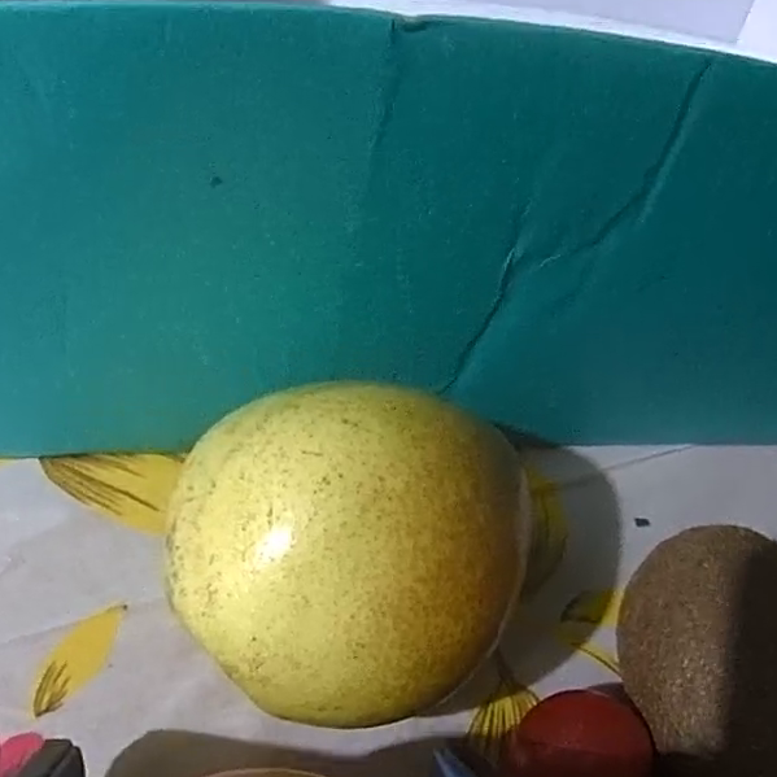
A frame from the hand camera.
Q: If a robot asked for the item further right, in the camera's view, chose wrongly, which did it take, the yellow-green fruit at column 346, row 532 or the kiwi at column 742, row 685?
A: the yellow-green fruit
Q: To drag a cursor across this photo from the yellow-green fruit at column 346, row 532 to the kiwi, which way would you move the mouse, left or right?
A: right
Q: Pushing the teal-rimmed box at column 570, row 94 rightward: does that bring it nearer the image centre?
A: no
